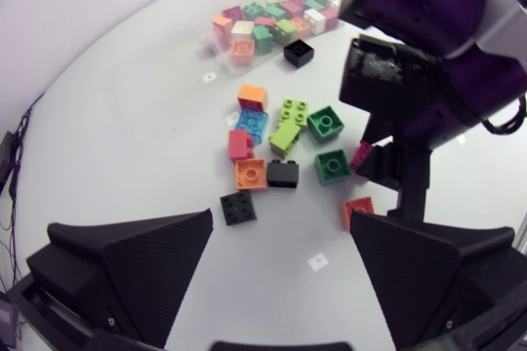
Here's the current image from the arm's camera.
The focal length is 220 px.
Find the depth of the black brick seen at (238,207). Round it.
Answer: ~22 centimetres
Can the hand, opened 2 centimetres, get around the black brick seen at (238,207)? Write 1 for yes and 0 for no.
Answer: 0
